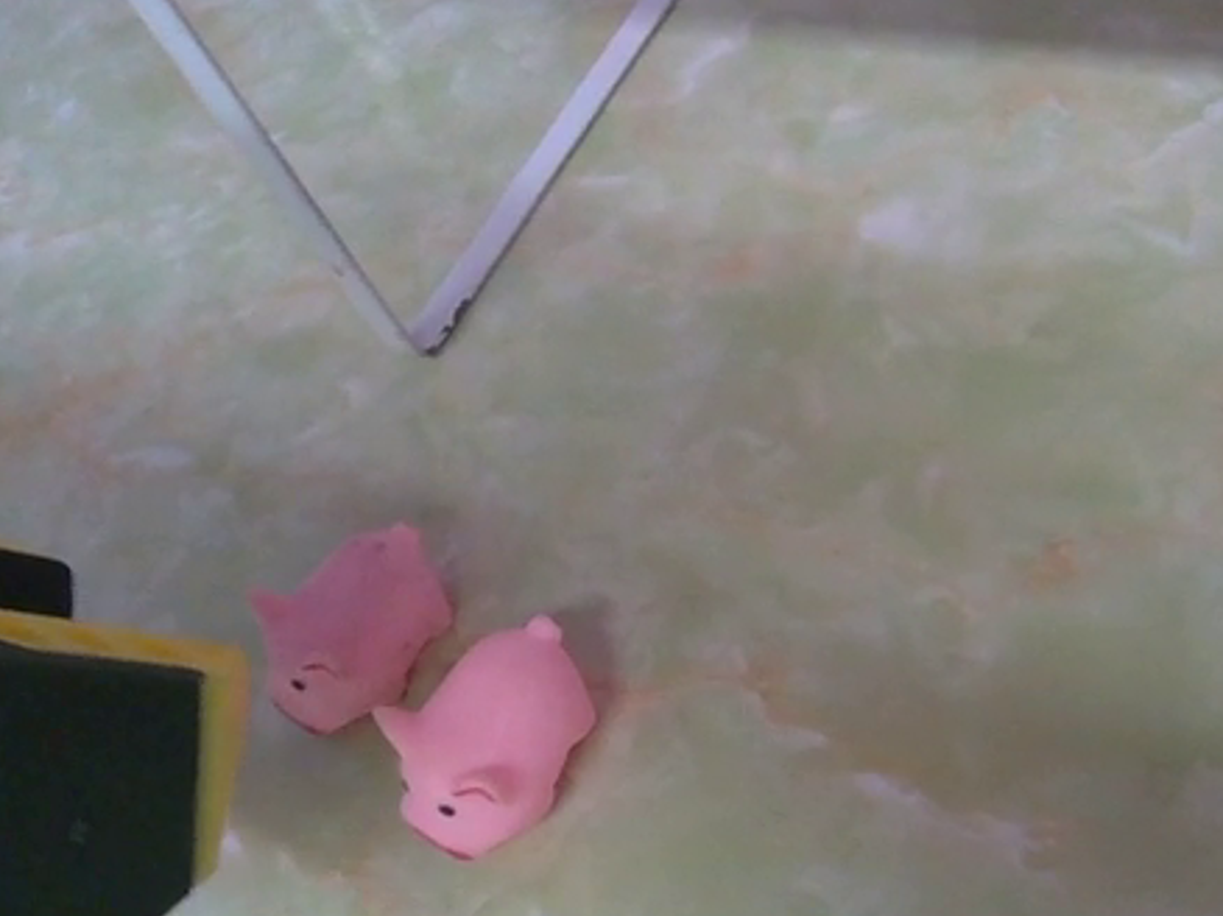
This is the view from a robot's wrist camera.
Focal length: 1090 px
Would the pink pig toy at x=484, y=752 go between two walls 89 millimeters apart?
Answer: yes
